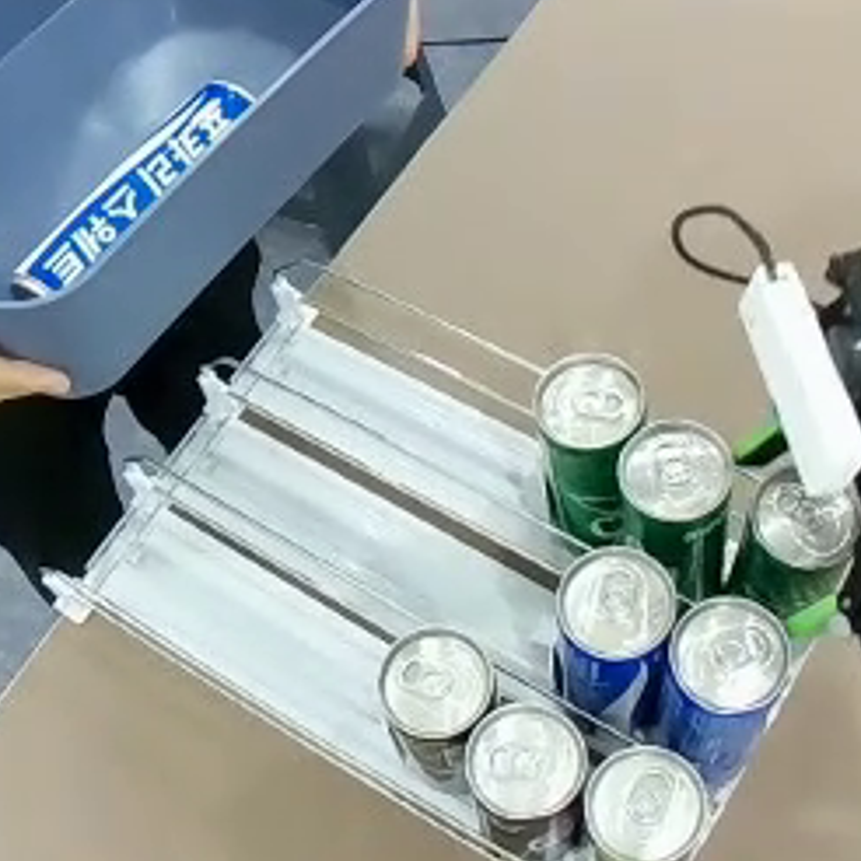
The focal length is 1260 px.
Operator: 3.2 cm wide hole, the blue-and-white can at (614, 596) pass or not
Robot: no
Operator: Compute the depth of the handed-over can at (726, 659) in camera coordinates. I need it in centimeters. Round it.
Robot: roughly 51 cm
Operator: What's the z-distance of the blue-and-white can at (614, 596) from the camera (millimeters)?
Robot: roughly 530 mm
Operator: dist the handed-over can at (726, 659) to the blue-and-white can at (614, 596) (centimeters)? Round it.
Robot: roughly 6 cm
